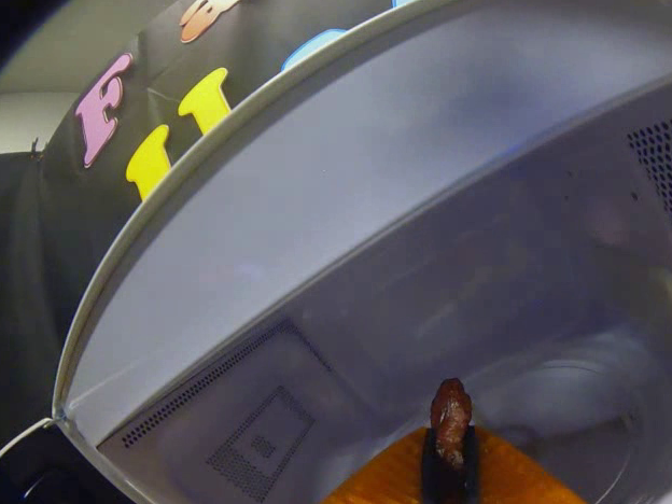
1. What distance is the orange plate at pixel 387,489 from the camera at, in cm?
The depth is 8.2 centimetres.
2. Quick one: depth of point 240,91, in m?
Estimated at 0.549 metres.
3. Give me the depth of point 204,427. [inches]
7.2 inches or so.
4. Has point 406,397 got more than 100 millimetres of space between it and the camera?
Yes
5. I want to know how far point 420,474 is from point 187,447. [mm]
150 millimetres
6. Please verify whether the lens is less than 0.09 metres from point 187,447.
No
